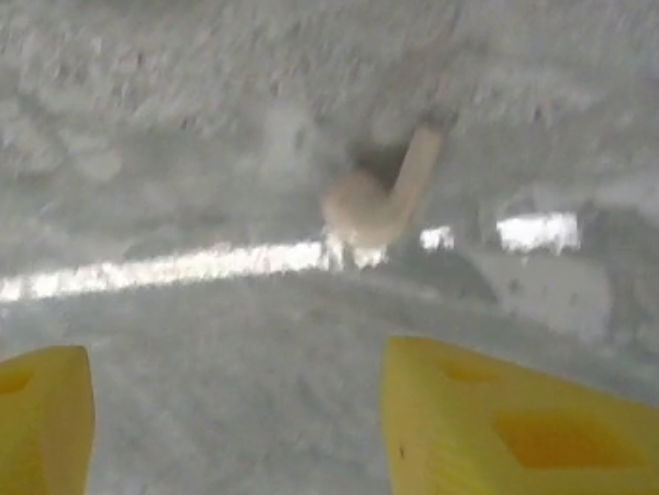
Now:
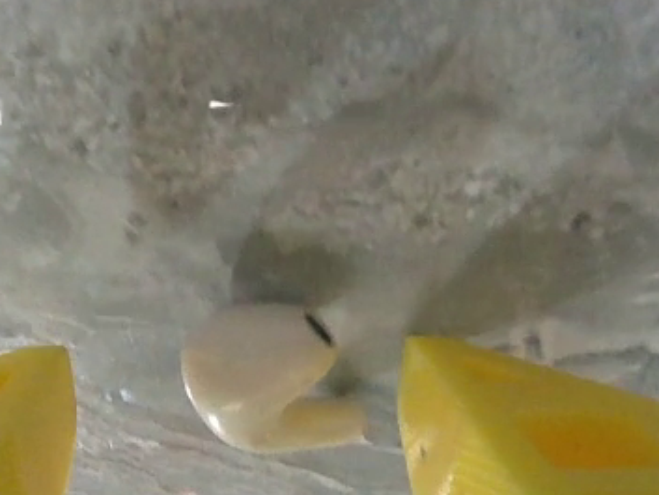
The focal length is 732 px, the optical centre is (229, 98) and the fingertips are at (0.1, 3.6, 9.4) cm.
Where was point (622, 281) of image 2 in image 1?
[570, 152]
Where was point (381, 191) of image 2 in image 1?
[432, 101]
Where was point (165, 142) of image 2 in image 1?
[319, 81]
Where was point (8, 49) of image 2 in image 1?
[244, 33]
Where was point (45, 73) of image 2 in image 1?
[261, 45]
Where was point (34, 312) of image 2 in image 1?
[237, 204]
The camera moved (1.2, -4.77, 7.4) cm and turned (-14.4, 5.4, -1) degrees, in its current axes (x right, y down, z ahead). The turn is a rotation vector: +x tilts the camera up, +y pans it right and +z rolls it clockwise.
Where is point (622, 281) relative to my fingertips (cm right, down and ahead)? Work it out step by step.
Same point in image 1: (570, 152)
Lens distortion: small
Without the rotation = (570, 152) rotated by (14.4, -5.4, 1) degrees = (493, -27)
Parallax in y = -27 − 281 = -308 px
Pixels from centre = -27 − 98 = -125 px
Depth = (focal length × move down − pixels from centre × move ahead) / parallax = (732 × (-4.77) − (-125) × 7.4) / (-308) = (-3491.64 − (-925)) / (-308) = -2566.64 / (-308) = 8.3 cm
Right of the camera = (x − centre x) × depth / focal length = (622 − 229) × 8.3 / 732 = 4.5 cm
Down from the camera = (y − centre y) × depth / focal length = (281 − 98) × 8.3 / 732 = 2.1 cm
From the fingertips = (right, down, depth) − fingertips = (4.5, 2.1, 8.3) − (0.1, 3.6, 9.4) = (4.4, -1.5, -1.1) cm
Between the fingers? maybe
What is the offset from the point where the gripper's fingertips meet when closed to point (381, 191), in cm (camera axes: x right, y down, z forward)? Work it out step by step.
Same point in image 1: (432, 101)
Lens distortion: small
Without the rotation = (432, 101) rotated by (14.4, -5.4, 1) degrees = (366, -82)
Parallax in y = -82 − 191 = -273 px
Pixels from centre = -82 − 98 = -180 px
Depth = (focal length × move down − pixels from centre × move ahead) / parallax = (732 × (-4.77) − (-180) × 7.4) / (-273) = (-3491.64 − (-1332)) / (-273) = -2159.64 / (-273) = 7.9 cm
Right of the camera = (x − centre x) × depth / focal length = (381 − 229) × 7.9 / 732 = 1.6 cm
Down from the camera = (y − centre y) × depth / focal length = (191 − 98) × 7.9 / 732 = 1.0 cm
From the fingertips = (right, down, depth) − fingertips = (1.6, 1.0, 7.9) − (0.1, 3.6, 9.4) = (1.5, -2.6, -1.5) cm
Between the fingers? no
